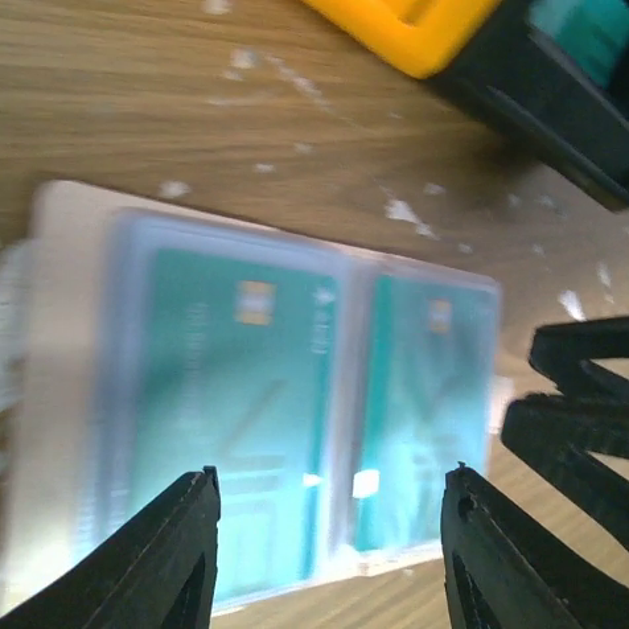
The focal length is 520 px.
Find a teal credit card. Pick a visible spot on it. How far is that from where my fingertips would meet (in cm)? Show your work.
Where the fingertips would meet: pixel (329, 503), depth ≈ 9.5 cm
Teal credit card: pixel (435, 331), depth ≈ 17.6 cm
Forward = object depth − fingertip depth = 17.6 − 9.5 = 8.1 cm
Right of the fingertips ≈ 3.6 cm
Down from the fingertips ≈ -3.0 cm
Straight-line distance = √(forward² + right² + down²) = √(8.1² + 3.6² + (-3.0)²) = 9.4 cm
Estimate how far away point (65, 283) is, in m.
0.117
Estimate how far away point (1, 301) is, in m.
0.110
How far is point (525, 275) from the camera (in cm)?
22.2
